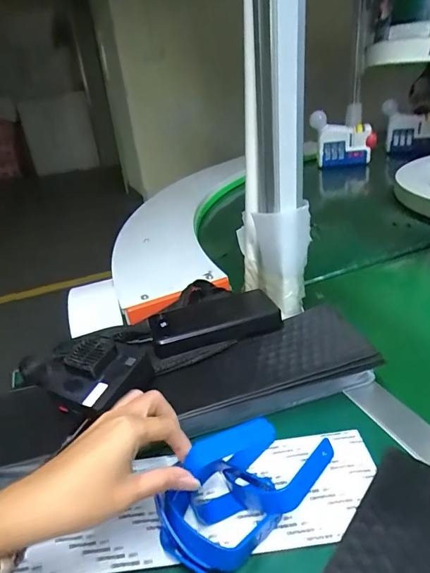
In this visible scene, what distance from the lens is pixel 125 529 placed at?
321mm

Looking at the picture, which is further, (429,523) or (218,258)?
(218,258)

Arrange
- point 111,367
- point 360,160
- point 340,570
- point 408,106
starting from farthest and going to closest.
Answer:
1. point 408,106
2. point 360,160
3. point 111,367
4. point 340,570

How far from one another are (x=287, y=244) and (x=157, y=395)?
25.6 centimetres

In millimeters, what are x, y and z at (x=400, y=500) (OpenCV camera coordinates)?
(149, 172, 315)

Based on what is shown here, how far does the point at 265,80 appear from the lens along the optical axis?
0.421 meters

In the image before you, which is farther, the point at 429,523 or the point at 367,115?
the point at 367,115

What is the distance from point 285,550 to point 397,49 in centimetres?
146.6

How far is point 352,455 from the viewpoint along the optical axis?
1.175 ft

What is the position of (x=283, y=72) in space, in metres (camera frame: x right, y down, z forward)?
(0.070, -0.218, 0.400)

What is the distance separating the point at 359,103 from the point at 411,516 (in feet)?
5.262

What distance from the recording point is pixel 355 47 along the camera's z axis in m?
1.443

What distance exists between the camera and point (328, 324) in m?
0.462

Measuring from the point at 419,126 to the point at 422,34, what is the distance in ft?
1.253

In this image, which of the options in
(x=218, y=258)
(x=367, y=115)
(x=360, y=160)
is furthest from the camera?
(x=367, y=115)

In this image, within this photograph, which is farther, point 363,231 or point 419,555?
point 363,231

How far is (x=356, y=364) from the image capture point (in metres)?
0.406

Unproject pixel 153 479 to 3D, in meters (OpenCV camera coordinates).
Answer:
(-0.042, 0.133, 0.269)

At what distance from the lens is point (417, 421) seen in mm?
403

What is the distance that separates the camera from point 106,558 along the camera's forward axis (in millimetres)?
304

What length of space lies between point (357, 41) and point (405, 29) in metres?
0.230

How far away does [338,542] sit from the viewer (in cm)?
29.5

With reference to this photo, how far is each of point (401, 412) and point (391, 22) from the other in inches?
52.75
